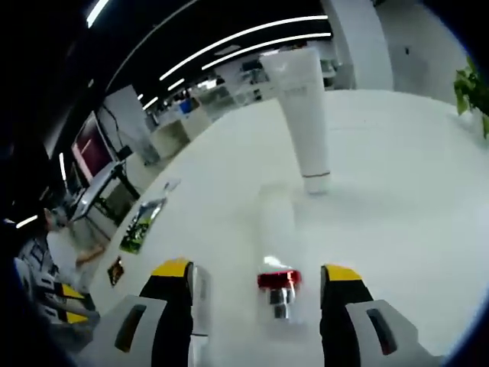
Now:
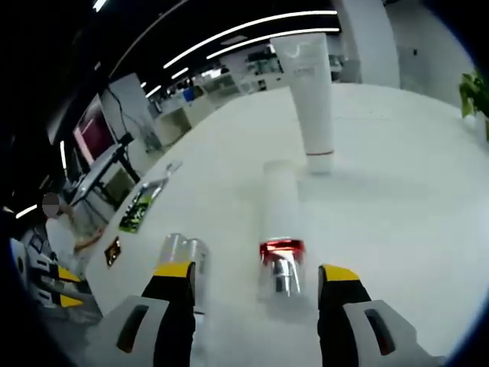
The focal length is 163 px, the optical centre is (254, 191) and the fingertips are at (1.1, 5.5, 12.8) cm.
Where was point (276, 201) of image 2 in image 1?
[274, 230]
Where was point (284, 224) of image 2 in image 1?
[281, 253]
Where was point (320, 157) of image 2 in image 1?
[316, 178]
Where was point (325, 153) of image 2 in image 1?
[321, 174]
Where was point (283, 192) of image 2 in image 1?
[280, 220]
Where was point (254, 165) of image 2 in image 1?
[250, 186]
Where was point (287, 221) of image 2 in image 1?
[283, 250]
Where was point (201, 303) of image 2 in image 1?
[203, 327]
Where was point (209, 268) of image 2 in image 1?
[210, 293]
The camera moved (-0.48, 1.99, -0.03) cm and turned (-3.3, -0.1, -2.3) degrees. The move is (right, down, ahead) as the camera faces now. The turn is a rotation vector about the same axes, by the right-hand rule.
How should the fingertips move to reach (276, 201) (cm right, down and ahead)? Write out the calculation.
Match in image 1: (274, 230)
Lens distortion: small
With the camera's turn undone = (274, 230) rotated by (3.3, 0.1, 2.3) degrees = (273, 221)
Disparity in y = 221 - 201 = 20 px
Pixels from centre = 221 - 191 = 30 px
Depth = (focal length · move down - pixels from centre · move ahead) / disparity = (163 · 1.99 - 30 · (-0.03)) / 20 = (324.37 - (-0.9)) / 20 = 325.27 / 20 = 16.3 cm
Right of the camera = (x - centre x) · depth / focal length = (276 - 254) · 16.3 / 163 = 2.2 cm
Down from the camera = (y - centre y) · depth / focal length = (201 - 191) · 16.3 / 163 = 1.0 cm
From the fingertips = (right, down, depth) - fingertips = (2.2, 1.0, 16.3) - (1.1, 5.5, 12.8) = (1.1, -4.5, 3.5) cm
Would closing now pinch that exact spot? no
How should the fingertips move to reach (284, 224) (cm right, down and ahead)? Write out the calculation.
Match in image 1: (281, 253)
Lens distortion: too large to triangulate
Depth ≈ 13.6 cm
Right of the camera = (x - centre x) · depth / focal length = (284 - 254) · 13.6 / 163 = 2.5 cm
Down from the camera = (y - centre y) · depth / focal length = (224 - 191) · 13.6 / 163 = 2.8 cm
From the fingertips = (right, down, depth) - fingertips = (2.5, 2.8, 13.6) - (1.1, 5.5, 12.8) = (1.4, -2.7, 0.8) cm
Would closing now pinch that exact spot? no
